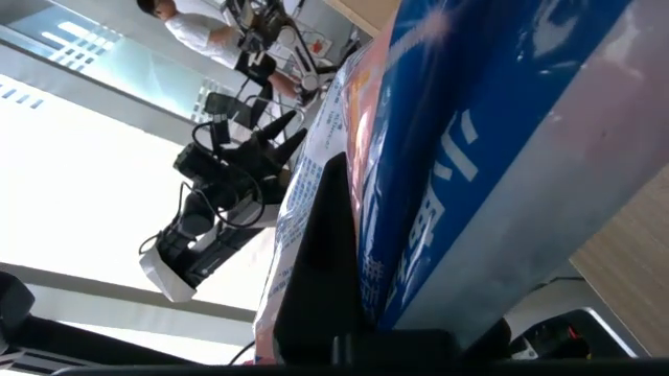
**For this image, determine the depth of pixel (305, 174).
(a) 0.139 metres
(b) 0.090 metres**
(a)

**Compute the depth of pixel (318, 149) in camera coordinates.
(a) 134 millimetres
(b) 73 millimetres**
(a)

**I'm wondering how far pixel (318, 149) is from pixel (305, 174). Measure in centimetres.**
1.2 centimetres

